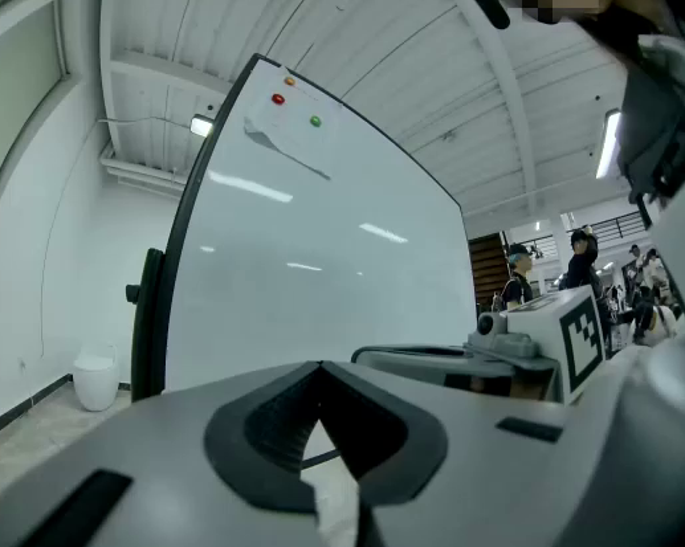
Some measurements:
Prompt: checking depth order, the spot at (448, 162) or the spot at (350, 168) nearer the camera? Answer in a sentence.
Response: Comparing the spot at (448, 162) with the spot at (350, 168), the nearer to the camera is the spot at (350, 168).

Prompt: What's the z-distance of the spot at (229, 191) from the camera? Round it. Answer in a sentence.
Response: The camera is separated from the spot at (229, 191) by 0.25 m.

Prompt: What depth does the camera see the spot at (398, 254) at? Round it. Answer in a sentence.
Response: The depth of the spot at (398, 254) is 0.51 m.

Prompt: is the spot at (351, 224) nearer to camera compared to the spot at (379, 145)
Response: Yep

